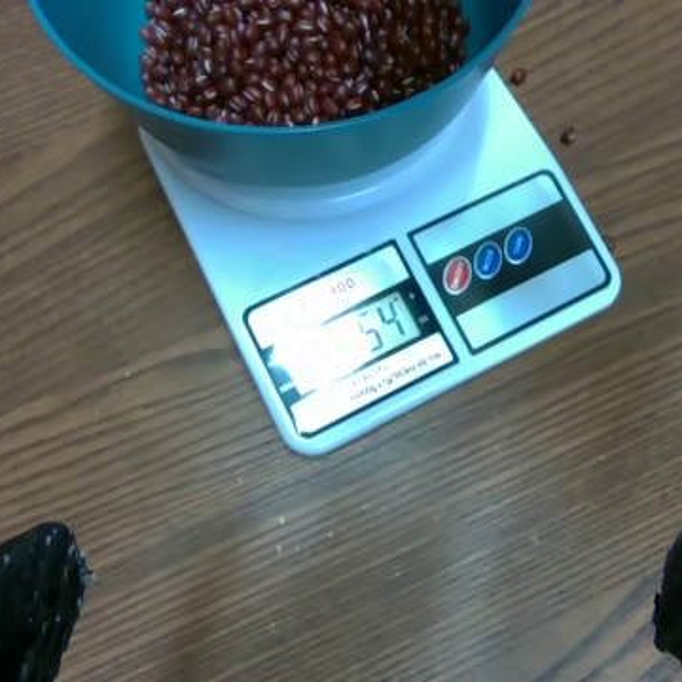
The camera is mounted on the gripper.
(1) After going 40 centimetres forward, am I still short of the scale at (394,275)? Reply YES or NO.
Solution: NO
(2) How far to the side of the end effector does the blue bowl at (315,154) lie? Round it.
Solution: My estimate is 2 centimetres to the left.
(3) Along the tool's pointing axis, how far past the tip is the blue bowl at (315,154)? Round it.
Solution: About 12 centimetres, forward only.
